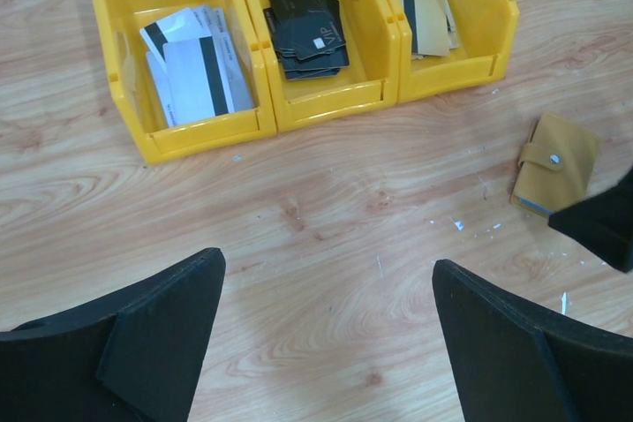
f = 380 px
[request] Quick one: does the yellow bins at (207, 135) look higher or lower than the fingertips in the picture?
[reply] higher
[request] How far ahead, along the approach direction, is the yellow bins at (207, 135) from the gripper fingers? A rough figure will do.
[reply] approx. 18 centimetres
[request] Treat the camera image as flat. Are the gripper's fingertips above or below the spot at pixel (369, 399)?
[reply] above
